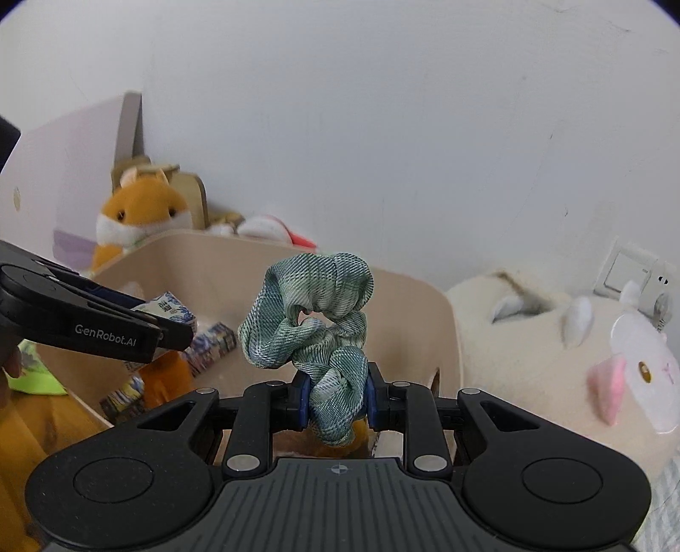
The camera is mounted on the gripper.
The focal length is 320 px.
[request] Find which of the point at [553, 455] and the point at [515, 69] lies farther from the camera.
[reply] The point at [515, 69] is further away.
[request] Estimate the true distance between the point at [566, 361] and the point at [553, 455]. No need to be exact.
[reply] 16cm
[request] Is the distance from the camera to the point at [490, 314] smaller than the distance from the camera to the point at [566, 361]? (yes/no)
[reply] no
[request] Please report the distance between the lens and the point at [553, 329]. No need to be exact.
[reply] The depth is 20cm.
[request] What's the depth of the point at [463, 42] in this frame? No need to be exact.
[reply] 25cm.
